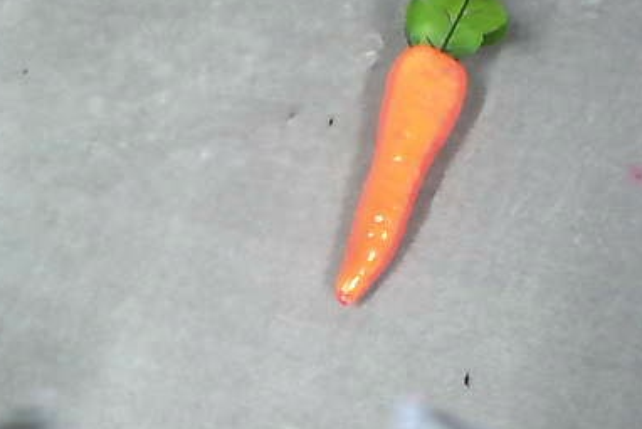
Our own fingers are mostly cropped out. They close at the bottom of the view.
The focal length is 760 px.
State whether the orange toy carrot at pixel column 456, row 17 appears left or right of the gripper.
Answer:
Looks like right.
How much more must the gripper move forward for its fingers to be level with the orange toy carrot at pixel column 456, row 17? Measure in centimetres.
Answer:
Around 28.9 cm to go.
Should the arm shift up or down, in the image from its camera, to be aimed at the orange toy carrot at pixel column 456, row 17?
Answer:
Up, in its own frame.
